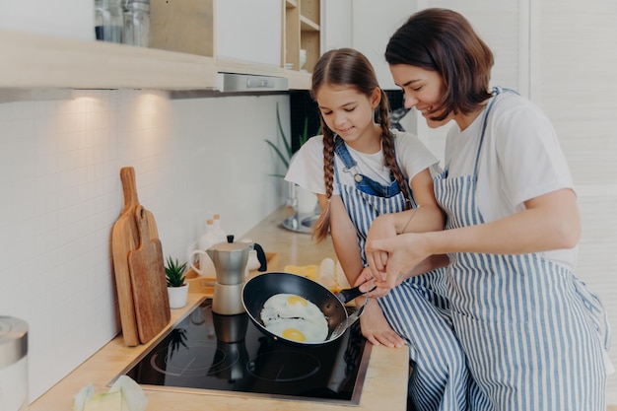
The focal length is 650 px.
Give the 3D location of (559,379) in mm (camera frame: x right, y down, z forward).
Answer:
(519, 361, 1340)

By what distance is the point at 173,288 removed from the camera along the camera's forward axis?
1.71 metres

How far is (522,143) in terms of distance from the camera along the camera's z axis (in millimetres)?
1235

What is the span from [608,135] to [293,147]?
1.53 m

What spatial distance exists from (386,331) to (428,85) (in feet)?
1.99

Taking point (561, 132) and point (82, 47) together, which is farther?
point (561, 132)

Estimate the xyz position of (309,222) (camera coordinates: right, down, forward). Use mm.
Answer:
(7, 78, 3004)

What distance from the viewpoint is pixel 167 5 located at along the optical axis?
1228mm

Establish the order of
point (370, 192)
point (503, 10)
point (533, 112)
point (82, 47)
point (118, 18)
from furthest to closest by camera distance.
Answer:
point (503, 10)
point (370, 192)
point (533, 112)
point (118, 18)
point (82, 47)

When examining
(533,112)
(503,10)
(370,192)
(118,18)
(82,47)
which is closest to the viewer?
(82,47)

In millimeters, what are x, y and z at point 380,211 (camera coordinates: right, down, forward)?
(193, 16, 1728)

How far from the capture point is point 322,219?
5.72 ft

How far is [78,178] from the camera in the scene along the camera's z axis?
1.33 metres

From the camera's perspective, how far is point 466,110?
4.60 ft

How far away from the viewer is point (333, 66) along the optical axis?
63.0 inches

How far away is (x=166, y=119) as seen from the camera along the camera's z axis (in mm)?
1807

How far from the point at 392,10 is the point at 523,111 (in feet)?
5.54

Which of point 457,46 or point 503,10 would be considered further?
point 503,10

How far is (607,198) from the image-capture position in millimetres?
2967

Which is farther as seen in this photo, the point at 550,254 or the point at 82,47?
the point at 550,254

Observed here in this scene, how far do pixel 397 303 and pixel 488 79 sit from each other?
0.60 metres

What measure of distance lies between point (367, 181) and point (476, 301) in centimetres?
46

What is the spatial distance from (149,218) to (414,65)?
72 centimetres
